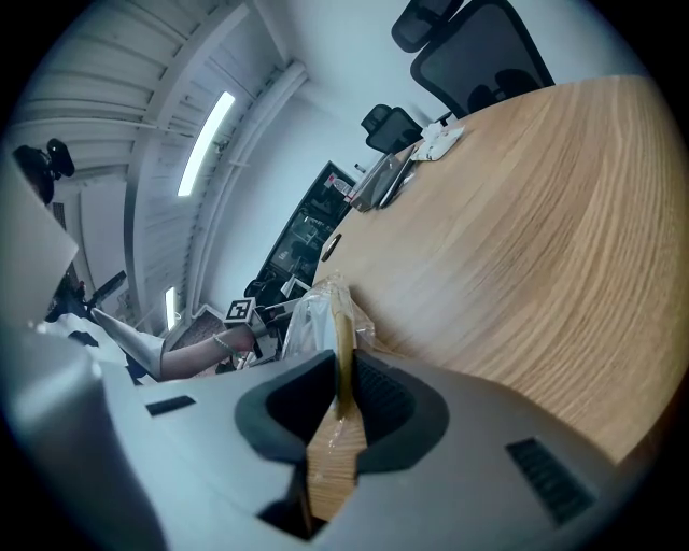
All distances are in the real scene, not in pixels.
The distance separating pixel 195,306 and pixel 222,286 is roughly 82 cm.
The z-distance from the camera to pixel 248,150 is 188 cm.
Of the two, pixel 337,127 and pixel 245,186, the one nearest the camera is pixel 337,127.
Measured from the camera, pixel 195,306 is 306 cm away.
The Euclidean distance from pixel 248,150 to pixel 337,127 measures 147 cm.
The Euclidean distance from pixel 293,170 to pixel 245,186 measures 97 cm.
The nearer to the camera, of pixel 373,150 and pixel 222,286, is pixel 373,150.
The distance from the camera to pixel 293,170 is 252 cm.
